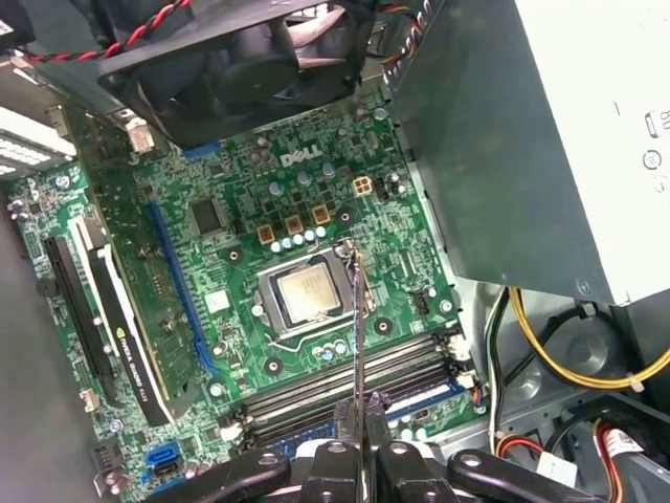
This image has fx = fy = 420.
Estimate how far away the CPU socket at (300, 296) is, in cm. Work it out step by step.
Actual size ≈ 5.9 cm
Opposite edges: (262, 308), (352, 282)
Size in pixels = sqrt((352 - 262)^2 + (308 - 282)^2) = 94 px
Distance from the camera = focal length * actual size / size in pixels = 420 * 5.9 / 94 = 26.4 cm
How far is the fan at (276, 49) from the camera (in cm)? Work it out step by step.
Actual size ≈ 9.1 cm
Opposite edges: (122, 101), (374, 17)
Size in pixels = sqrt((374 - 122)^2 + (101 - 17)^2) = 266 px
Distance from the camera = focal length * actual size / size in pixels = 420 * 9.1 / 266 = 14.4 cm
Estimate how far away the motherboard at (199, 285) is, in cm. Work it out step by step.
Actual size ≈ 24.5 cm
Opposite edges: (56, 328), (426, 218)
Size in pixels = sqrt((426 - 56)^2 + (328 - 218)^2) = 386 px
Distance from the camera = focal length * actual size / size in pixels = 420 * 24.5 / 386 = 26.7 cm
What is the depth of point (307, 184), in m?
0.266
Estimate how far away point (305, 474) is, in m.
0.101
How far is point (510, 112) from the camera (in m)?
0.153
